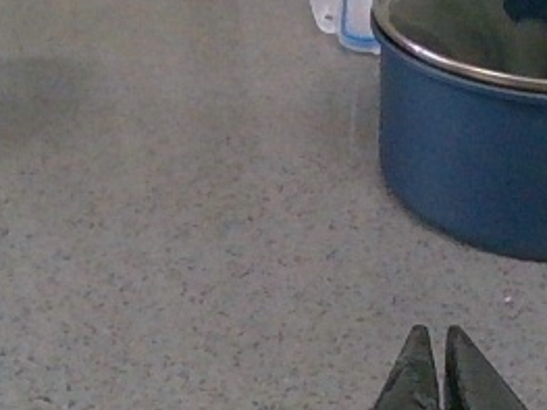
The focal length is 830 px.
how far away is the surface at x=283, y=273 from the surface at x=204, y=152 11.3 centimeters
how far away is the surface at x=279, y=84 from the surface at x=248, y=50 5.8 centimeters
how far away is the surface at x=186, y=165 from the surface at x=238, y=157 2.7 centimeters
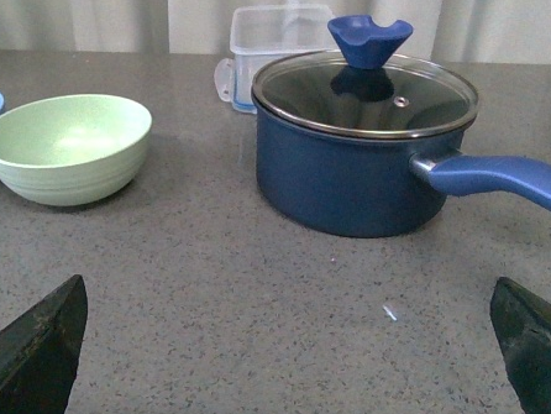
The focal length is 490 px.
how far away is the surface at x=519, y=345 from the surface at x=84, y=355 23.4 centimeters
how far away is the surface at x=303, y=169 from the surface at x=314, y=412 15.8 centimeters
how far away is the surface at x=85, y=256 from the surface at x=300, y=294 15.0 centimeters
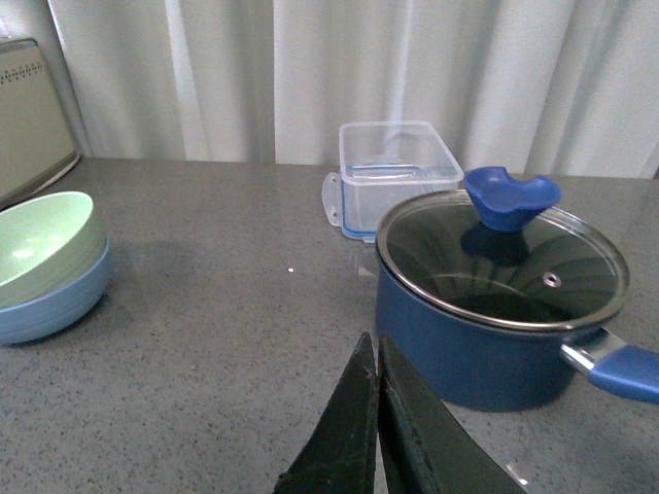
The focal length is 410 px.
how far away is the surface at x=70, y=24 from the surface at x=191, y=330 48.2 centimeters
how far away is the surface at x=350, y=444 from the surface at x=35, y=241 41.5 centimeters
how far away is the surface at x=586, y=360 from the surface at x=147, y=295 34.6 centimeters
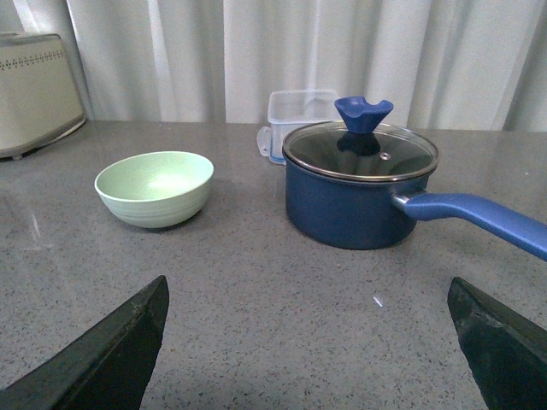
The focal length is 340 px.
how far away is the surface at x=234, y=360 from the surface at x=256, y=66 59.0 centimeters
how far away is the surface at x=420, y=149 from the surface at x=310, y=265 17.0 centimeters
how far away is the surface at x=28, y=202 from the surface at x=361, y=212 42.9 centimeters
